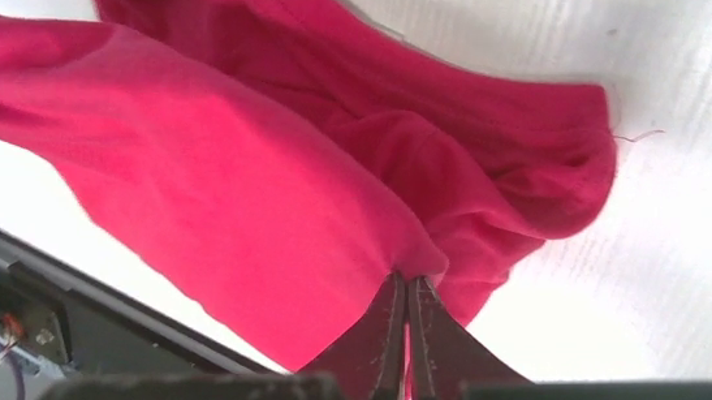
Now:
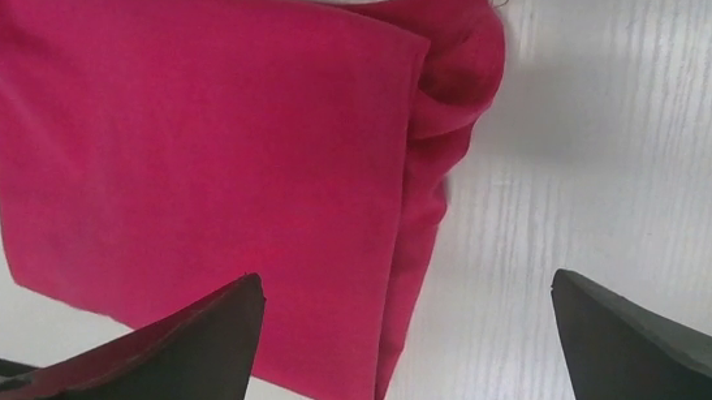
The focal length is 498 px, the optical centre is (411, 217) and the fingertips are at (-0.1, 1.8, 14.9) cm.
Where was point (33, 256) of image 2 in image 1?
[109, 209]
